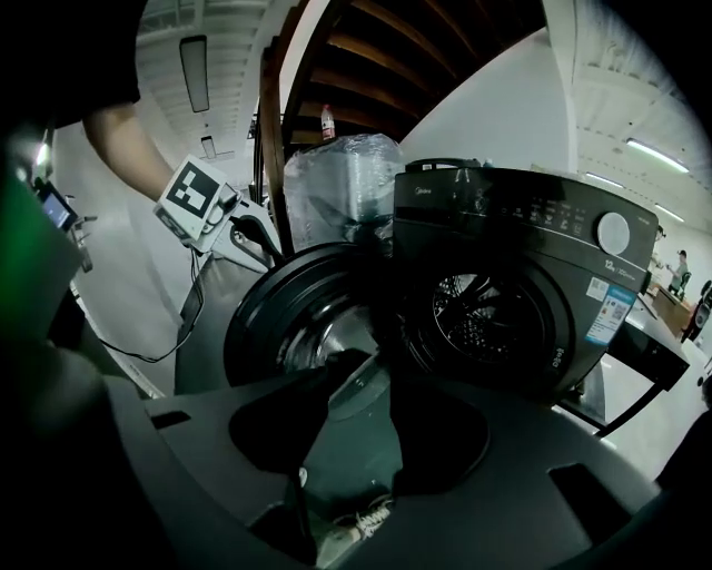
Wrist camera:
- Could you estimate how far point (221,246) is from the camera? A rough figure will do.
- I'd estimate 0.20 m.
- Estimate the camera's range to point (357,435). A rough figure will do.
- Its depth is about 0.54 m.
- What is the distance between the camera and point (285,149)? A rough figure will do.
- Around 1.15 m.
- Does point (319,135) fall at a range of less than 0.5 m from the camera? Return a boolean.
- false
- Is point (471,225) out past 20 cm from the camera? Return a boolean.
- true
